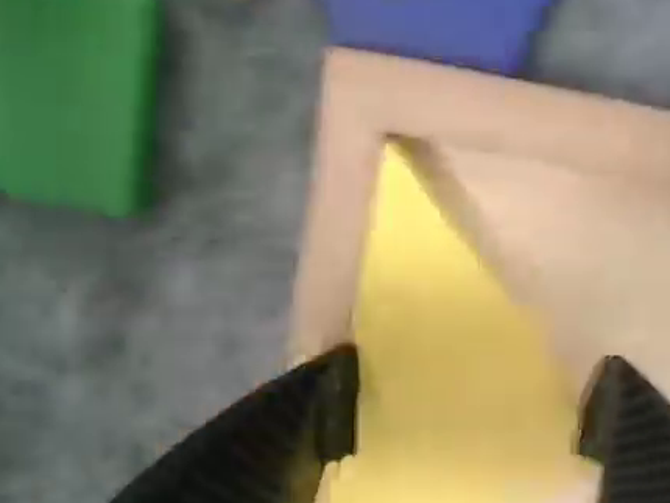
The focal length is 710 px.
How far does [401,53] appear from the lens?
11.9 cm

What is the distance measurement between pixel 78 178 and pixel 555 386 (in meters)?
0.096

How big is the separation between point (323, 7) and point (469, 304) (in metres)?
0.059

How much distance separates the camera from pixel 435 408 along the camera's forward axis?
0.138 metres

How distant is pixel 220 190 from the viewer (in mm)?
136

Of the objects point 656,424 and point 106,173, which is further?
point 106,173

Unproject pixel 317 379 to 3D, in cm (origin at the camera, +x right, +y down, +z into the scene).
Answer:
(-0.3, 2.1, 11.7)

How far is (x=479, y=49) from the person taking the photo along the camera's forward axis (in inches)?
4.64

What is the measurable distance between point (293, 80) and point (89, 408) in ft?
0.253

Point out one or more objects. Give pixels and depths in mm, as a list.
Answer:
- yellow triangle [443,334]: 133 mm
- wooden tray [335,193]: 125 mm
- green square [30,75]: 121 mm

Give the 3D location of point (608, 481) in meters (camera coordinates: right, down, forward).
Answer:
(0.036, 0.030, 0.091)

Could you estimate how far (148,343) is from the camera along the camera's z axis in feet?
0.463

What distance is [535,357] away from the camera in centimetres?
13.4

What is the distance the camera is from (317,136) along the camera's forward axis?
131 mm

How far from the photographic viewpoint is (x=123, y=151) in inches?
4.84

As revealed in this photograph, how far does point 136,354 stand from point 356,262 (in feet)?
0.158

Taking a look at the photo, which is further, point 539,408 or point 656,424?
point 539,408
